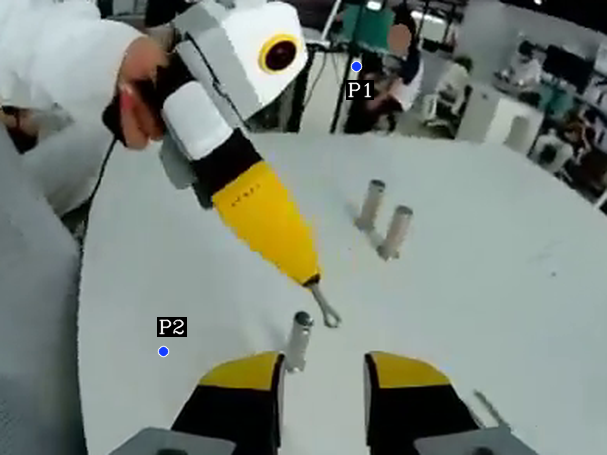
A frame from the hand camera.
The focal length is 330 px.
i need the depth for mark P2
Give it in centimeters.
23.1cm

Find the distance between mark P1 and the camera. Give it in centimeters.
207.5cm

